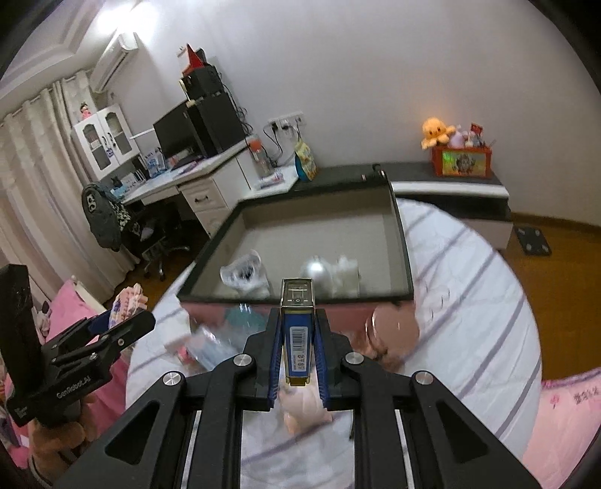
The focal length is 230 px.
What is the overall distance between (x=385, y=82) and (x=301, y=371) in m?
1.354

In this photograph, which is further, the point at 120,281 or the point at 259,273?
the point at 120,281

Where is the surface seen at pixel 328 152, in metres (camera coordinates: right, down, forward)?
(0.200, -0.659, 1.332)

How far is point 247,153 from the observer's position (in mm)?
1344

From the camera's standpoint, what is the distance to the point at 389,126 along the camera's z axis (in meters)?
1.076

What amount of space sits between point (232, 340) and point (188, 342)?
0.153ft

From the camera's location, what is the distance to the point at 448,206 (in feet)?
2.976

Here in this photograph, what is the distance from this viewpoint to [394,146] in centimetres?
115.0

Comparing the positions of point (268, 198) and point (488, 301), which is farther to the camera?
point (268, 198)

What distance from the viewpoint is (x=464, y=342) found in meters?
0.169

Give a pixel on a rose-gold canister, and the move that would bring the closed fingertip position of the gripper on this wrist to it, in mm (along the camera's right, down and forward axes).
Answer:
[394,327], offset (77, 18, 36)

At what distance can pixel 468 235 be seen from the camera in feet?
0.850

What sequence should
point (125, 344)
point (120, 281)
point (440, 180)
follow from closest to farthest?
point (125, 344) → point (440, 180) → point (120, 281)

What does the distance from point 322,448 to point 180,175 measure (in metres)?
1.450

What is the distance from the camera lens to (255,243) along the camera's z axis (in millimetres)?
397

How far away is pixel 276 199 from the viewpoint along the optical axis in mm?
409

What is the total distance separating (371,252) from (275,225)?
190 millimetres

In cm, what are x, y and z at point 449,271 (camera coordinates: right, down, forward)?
(18.2, 1.5, 23.2)

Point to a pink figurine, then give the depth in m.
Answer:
(301, 410), 0.155 m

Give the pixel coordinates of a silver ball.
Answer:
(316, 273)
